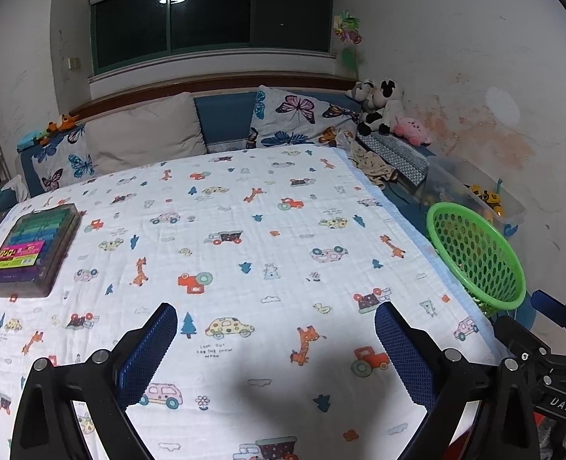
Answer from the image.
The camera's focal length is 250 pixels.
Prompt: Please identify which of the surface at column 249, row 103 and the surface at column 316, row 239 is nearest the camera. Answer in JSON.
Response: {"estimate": "surface at column 316, row 239"}

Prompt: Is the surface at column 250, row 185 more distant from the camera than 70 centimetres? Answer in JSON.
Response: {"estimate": false}

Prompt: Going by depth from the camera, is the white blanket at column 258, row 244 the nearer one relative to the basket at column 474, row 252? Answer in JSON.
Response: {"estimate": true}

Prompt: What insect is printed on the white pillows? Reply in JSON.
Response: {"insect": "butterfly"}

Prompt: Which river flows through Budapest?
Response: The Danube flows through Budapest.

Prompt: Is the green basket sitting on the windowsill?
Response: No, it isn't.

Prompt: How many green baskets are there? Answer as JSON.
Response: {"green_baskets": 1}

